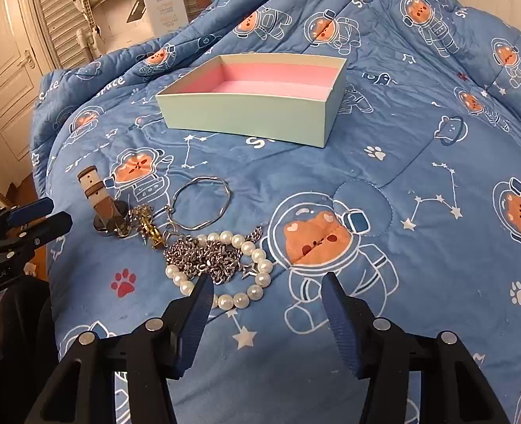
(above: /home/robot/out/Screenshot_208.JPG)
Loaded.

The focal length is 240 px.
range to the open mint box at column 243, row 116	22.6 cm
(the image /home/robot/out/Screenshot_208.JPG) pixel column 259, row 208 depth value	18.4 cm
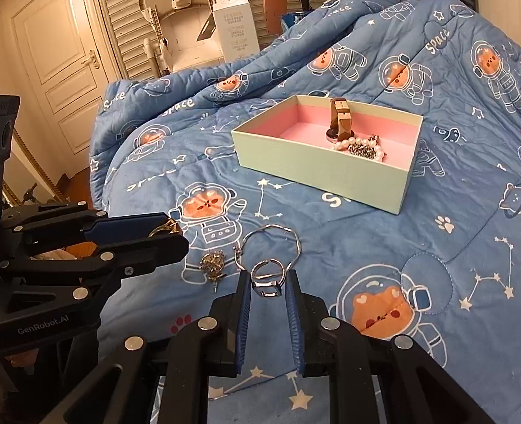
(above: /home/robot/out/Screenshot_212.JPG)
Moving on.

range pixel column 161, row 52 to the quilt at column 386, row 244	142.2 cm
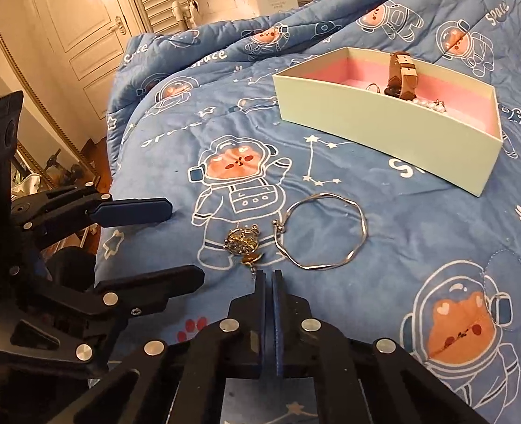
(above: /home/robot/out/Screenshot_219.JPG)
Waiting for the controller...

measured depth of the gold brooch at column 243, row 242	14.3 cm
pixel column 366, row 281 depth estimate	11.4 cm
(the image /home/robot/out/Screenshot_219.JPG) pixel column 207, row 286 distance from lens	12.9 cm
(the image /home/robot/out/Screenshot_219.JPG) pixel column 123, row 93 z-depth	36.6 cm
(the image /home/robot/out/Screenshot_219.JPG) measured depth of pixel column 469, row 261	10.2 cm
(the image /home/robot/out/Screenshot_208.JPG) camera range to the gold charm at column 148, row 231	17.8 cm
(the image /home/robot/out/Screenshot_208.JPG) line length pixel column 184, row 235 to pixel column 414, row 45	48.0 cm
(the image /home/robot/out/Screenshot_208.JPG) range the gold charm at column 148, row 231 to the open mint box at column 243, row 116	13.9 cm
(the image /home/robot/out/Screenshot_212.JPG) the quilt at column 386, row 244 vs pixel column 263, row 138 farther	pixel column 263, row 138
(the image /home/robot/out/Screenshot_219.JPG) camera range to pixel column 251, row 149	20.5 cm
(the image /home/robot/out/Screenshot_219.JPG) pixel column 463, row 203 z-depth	12.4 cm
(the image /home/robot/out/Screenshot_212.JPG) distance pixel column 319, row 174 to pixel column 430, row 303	15.6 cm
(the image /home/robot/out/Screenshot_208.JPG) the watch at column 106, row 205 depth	15.6 cm
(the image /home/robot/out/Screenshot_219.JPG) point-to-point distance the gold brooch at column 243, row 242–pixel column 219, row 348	8.0 cm
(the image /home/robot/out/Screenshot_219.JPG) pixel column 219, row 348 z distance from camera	6.7 cm
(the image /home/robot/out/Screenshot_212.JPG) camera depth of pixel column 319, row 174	23.2 cm
